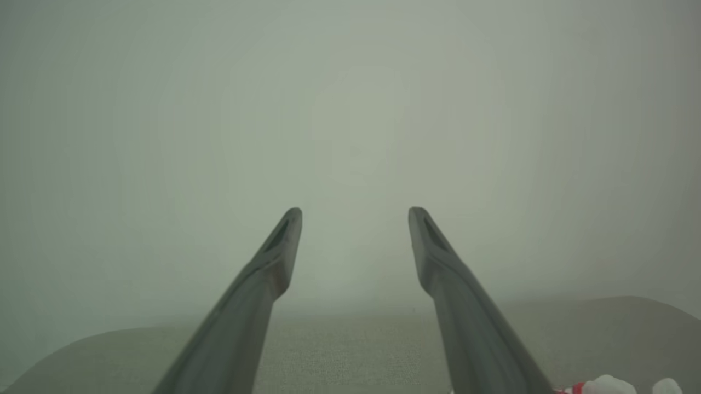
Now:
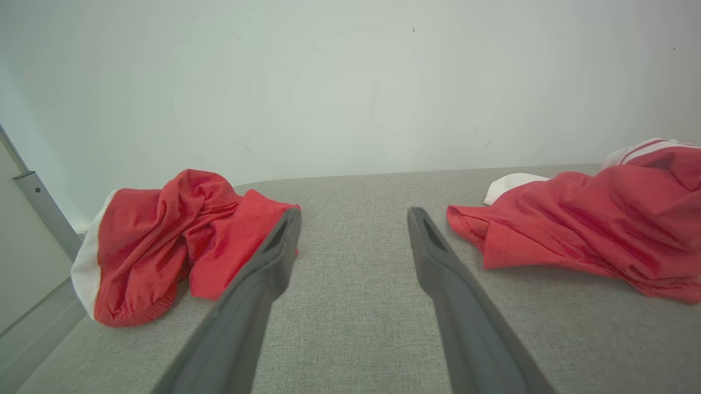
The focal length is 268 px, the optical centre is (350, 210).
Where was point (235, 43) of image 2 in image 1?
[134, 137]
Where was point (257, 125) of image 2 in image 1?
[150, 236]
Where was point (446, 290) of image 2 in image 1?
on the gripper
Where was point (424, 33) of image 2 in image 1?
[368, 161]
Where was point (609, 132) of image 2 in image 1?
[543, 269]
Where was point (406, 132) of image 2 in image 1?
[341, 259]
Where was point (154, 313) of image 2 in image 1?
out of view
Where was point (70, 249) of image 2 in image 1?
out of view
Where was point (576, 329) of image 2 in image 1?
out of view
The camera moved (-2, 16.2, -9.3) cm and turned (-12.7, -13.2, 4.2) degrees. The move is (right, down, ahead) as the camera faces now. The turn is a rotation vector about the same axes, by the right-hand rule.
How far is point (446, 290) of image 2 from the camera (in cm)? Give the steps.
Match in image 1: it moves with the camera, so can't triangulate
Depth ≈ 8.2 cm
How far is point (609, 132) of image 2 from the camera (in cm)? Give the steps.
Match in image 1: (543, 269)
Lens distortion: too large to triangulate
Depth ≈ 61.3 cm
